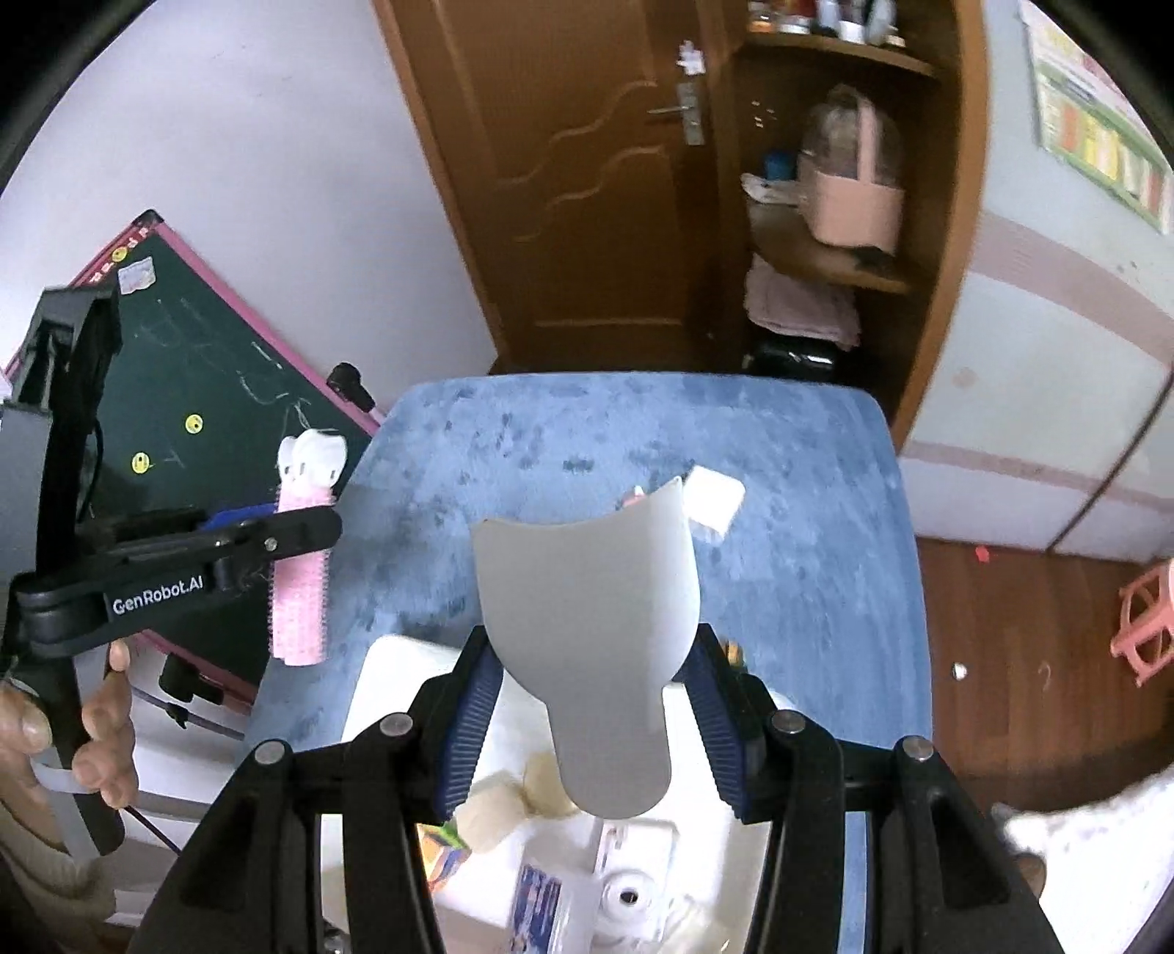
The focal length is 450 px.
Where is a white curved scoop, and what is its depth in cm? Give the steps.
Pixel: (593, 610)
Endpoints: (511, 674), (692, 640)
Apparent span = sqrt((692 - 511)**2 + (674 - 640)**2) = 184 px
Real span ~ 4.0 cm
Distance = focal length * real span / apparent span = 450 * 4.0 / 184 = 9.8 cm
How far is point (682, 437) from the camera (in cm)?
46.7
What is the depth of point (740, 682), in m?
0.08
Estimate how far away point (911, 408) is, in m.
0.68
